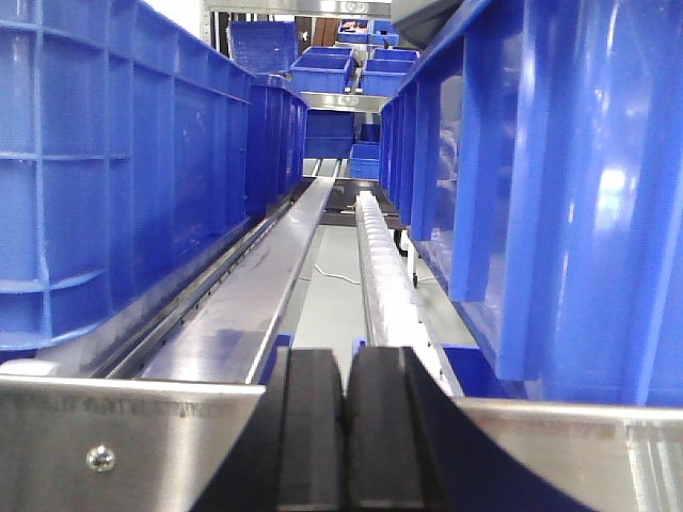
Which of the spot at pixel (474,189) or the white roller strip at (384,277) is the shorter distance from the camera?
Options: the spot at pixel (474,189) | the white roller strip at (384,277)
the spot at pixel (474,189)
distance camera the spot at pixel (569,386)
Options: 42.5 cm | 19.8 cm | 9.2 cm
19.8 cm
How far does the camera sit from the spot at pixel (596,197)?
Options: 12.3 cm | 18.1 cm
18.1 cm
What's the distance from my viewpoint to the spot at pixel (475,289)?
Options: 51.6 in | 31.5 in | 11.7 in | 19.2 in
11.7 in
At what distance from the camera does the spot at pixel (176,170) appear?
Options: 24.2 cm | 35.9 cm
35.9 cm
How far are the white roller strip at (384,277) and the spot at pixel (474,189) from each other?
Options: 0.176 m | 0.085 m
0.176 m
